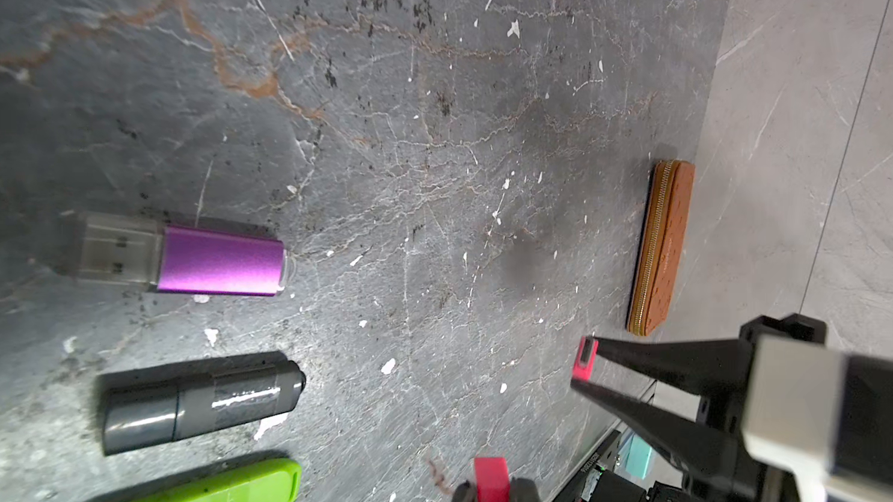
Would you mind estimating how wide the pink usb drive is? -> My estimate is 1.6cm.
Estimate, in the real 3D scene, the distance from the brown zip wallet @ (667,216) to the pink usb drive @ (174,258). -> Around 44.1cm, point to point.
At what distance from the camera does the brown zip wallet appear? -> It's about 44.5cm away.
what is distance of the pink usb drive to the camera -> Approximately 10.5cm.
